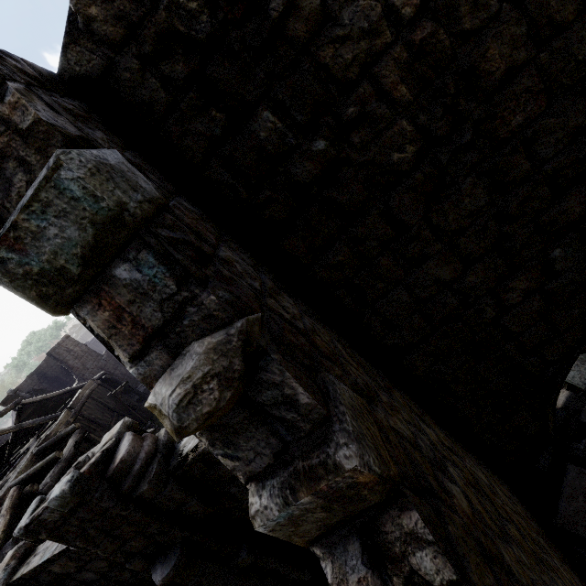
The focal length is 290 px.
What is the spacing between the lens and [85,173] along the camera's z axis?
1.45 m

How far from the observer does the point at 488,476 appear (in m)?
4.28

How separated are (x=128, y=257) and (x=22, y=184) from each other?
73 centimetres

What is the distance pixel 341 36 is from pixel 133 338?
280cm

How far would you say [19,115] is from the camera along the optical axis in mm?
1595

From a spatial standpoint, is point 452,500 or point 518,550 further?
point 518,550

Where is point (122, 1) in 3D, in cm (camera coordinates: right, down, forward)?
(-126, -216, 217)

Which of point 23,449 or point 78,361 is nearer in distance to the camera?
point 23,449

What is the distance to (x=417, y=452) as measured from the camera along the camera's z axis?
8.03 feet

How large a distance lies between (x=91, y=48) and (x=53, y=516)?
567 centimetres

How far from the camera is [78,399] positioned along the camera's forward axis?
21.8 m

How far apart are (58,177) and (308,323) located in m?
2.00

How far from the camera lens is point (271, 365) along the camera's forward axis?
1.66 meters

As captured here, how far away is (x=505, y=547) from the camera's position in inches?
95.7

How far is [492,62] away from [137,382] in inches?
1641

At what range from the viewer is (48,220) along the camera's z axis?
4.88ft

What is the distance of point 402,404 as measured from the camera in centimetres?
331

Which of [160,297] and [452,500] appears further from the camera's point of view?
[452,500]

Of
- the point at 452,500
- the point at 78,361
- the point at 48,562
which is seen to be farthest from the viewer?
the point at 78,361

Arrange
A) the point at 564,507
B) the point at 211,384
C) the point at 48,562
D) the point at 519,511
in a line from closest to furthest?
the point at 211,384 → the point at 519,511 → the point at 564,507 → the point at 48,562

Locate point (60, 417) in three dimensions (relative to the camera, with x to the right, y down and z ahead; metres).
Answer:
(-15.52, 8.30, 19.59)

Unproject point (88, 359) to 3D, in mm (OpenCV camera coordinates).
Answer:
(-23158, 7512, 33156)

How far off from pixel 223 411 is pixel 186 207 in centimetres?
166
